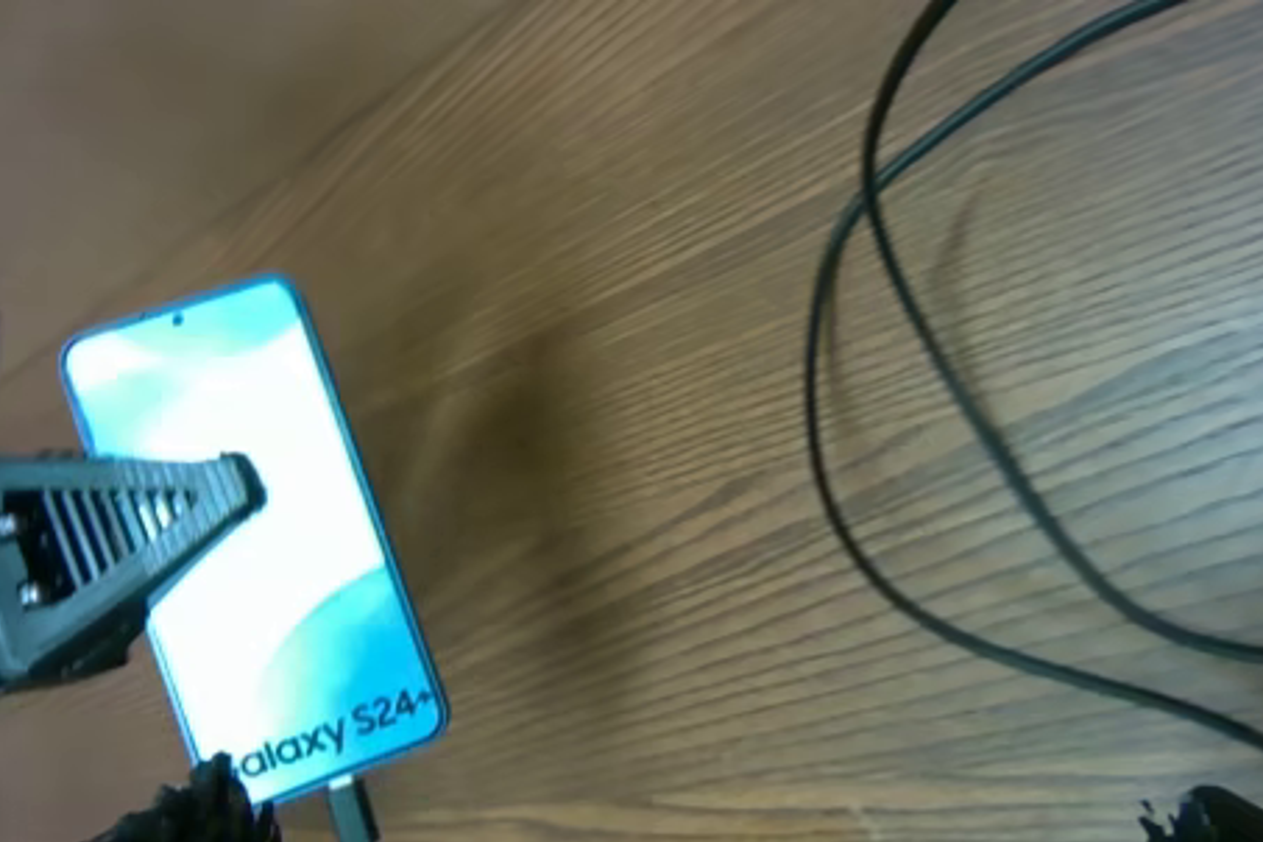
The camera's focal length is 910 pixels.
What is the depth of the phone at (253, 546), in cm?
28.2
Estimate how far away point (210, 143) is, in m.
0.503
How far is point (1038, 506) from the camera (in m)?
0.297
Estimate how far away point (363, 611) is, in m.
0.281
